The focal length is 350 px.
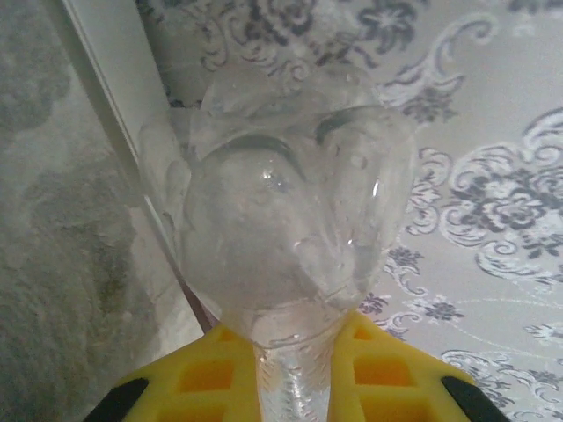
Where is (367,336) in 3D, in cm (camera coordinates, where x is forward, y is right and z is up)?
(7.7, 1.8, -2.8)

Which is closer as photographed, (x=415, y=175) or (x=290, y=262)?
(x=290, y=262)

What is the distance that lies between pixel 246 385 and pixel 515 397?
0.154 meters

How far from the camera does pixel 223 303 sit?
0.251 ft

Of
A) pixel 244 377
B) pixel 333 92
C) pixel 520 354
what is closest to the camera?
pixel 244 377

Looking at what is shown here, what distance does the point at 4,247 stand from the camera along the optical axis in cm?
5.3

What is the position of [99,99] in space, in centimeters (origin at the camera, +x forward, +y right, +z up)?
(6.5, -3.5, 2.1)

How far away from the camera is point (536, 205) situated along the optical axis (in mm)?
91

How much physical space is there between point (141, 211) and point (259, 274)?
31 mm

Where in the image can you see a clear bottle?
(290, 220)

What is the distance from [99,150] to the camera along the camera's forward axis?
0.066 m

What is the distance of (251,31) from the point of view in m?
0.086

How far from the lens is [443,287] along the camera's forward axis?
0.124 m

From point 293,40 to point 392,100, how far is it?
29mm

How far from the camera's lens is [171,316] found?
96 mm

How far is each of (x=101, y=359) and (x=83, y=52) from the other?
0.062 m

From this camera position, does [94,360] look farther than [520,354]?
No

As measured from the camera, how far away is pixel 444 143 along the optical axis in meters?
0.089
